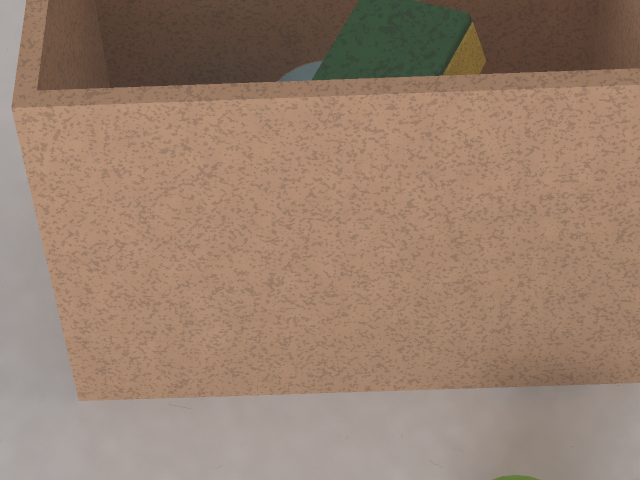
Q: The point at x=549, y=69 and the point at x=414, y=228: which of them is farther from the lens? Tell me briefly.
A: The point at x=549, y=69 is deeper.
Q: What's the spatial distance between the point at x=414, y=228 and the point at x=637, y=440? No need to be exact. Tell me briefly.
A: roughly 18 cm
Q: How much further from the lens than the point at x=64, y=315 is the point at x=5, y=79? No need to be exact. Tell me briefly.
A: Roughly 22 cm farther from the camera.
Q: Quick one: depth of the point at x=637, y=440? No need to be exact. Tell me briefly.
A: It's roughly 101 cm from the lens.
